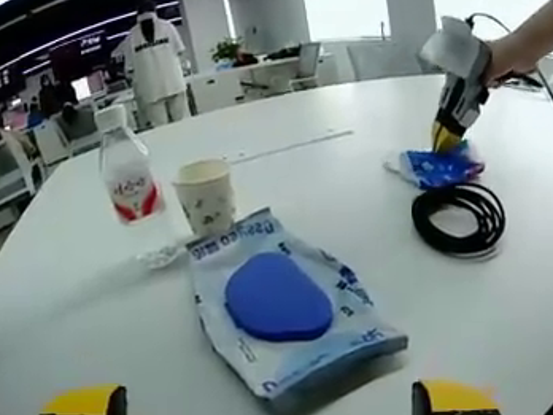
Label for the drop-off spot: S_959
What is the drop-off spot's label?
S_959
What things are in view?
Bottle, paper cup, packages, black coil, gripper, table, chairs, plant, person
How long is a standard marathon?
A standard marathon is about 42.2 kilometres long.
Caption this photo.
A hand-held gripper reaches for a packet on a white office table scattered with everyday items.
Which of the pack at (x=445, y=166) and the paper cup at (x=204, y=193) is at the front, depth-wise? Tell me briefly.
Looks like the paper cup.
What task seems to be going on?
Someone is using a hand-held gripper to pick up or move a blue packet on a white table.
